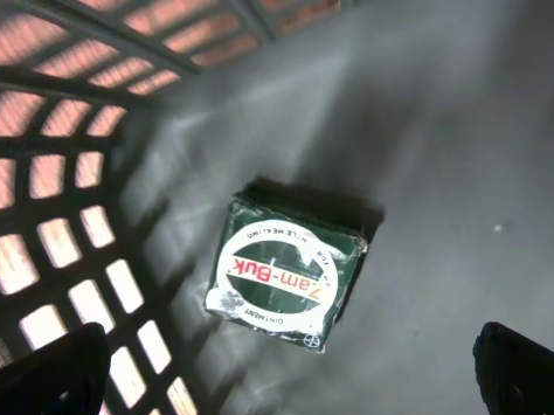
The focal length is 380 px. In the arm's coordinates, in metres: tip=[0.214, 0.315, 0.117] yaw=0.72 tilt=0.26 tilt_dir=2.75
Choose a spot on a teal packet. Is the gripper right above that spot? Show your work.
Teal packet: pixel (289, 253)
Where the gripper would land: (305, 249)
Offset right in the picture ≈ -0.008 m
Offset up in the picture ≈ -0.003 m
Picture right, in the arm's axes = (cos(yaw), sin(yaw)) = (cos(0.72), sin(0.72)) = (0.752, 0.659)
Picture up, in the arm's axes = (-sin(yaw), cos(yaw)) = (-0.659, 0.752)
Move = offset right × picture right + offset up × picture up = -0.008 × (0.752, 0.659) + (-0.003) × (-0.659, 0.752) = (-0.004, -0.008) m
New position = tip + move = (0.214, 0.315) + (-0.004, -0.008) = (0.210, 0.307) m
Distance to move = √((-0.004)² + (-0.008)²) = 0.009 m
Lined up (within 0.02 m)? 0.009 < 0.02, so yes
